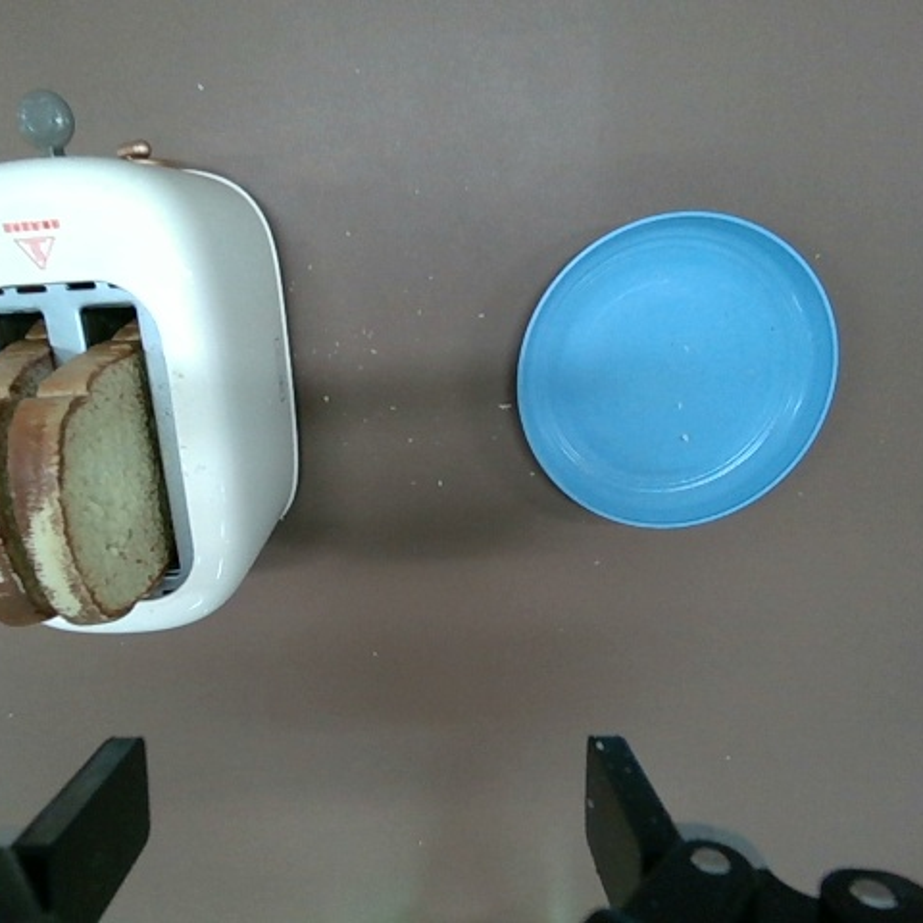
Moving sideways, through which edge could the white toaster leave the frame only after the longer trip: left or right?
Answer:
right
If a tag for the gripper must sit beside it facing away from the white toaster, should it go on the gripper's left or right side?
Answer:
right
